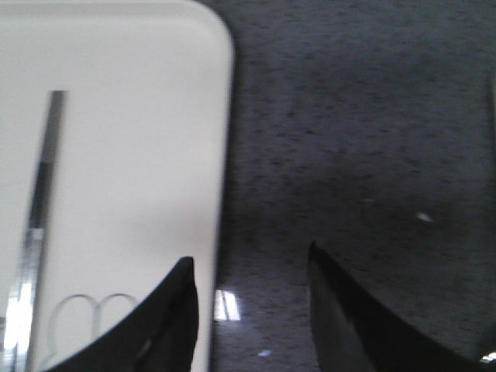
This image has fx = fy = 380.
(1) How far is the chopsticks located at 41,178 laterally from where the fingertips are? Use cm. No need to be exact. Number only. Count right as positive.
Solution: -12
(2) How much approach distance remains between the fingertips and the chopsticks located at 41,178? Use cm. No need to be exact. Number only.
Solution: 10
